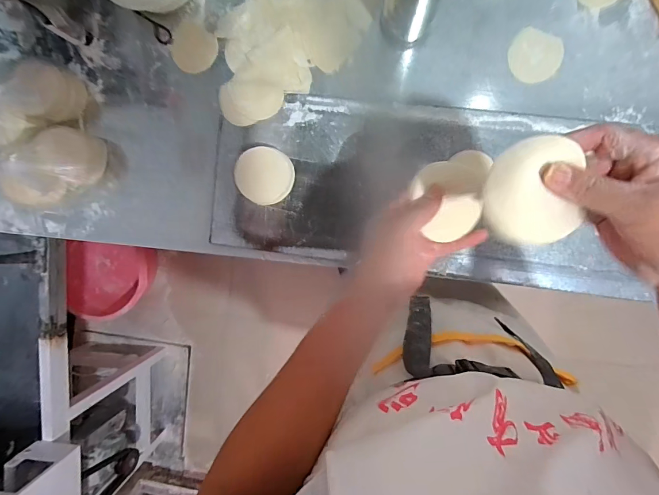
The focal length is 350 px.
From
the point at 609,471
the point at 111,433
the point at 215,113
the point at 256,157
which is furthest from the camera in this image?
the point at 111,433

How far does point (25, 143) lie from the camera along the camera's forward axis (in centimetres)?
57.3

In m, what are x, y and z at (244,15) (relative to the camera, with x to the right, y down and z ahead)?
(-0.145, -0.395, 0.595)

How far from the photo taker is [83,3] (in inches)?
23.54

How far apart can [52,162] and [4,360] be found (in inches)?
26.97

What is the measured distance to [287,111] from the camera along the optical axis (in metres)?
0.587

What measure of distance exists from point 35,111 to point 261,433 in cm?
66.1

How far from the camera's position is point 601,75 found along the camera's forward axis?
21.89 inches

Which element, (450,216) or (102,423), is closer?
(450,216)

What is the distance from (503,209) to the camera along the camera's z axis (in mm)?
282

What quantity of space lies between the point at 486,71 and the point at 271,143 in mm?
374

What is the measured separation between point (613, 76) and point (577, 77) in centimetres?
5.2

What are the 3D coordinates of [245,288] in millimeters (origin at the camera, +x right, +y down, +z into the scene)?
(-339, 166, 1407)

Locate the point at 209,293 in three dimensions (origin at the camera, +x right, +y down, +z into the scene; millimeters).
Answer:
(-504, 194, 1462)

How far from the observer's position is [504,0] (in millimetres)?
563

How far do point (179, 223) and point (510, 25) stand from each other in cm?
65.1

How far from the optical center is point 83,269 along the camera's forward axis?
1.511 meters

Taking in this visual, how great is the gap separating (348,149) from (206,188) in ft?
0.851

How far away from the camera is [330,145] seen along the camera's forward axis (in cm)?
58.2

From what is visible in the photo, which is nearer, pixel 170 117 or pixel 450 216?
pixel 450 216

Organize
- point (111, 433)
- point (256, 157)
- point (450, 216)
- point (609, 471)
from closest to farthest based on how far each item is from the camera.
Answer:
1. point (609, 471)
2. point (450, 216)
3. point (256, 157)
4. point (111, 433)

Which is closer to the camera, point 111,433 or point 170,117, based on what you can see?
point 170,117

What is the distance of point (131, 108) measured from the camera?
0.644m
